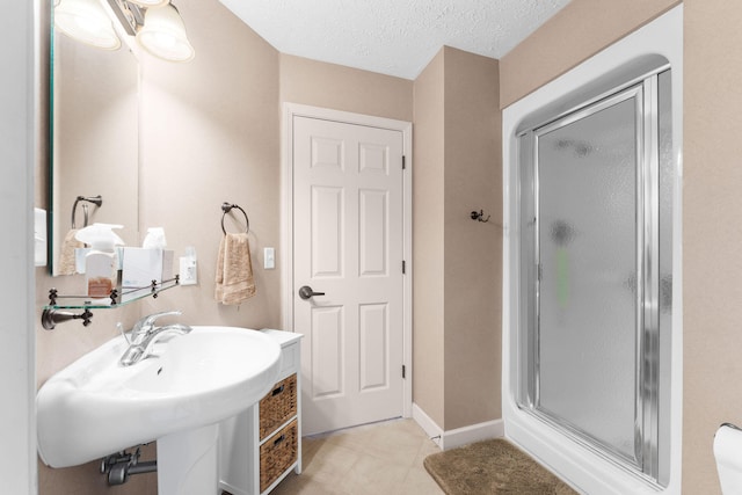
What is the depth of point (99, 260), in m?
0.82
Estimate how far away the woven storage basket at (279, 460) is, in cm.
147.9
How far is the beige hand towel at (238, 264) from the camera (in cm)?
152.2
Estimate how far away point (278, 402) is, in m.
1.49
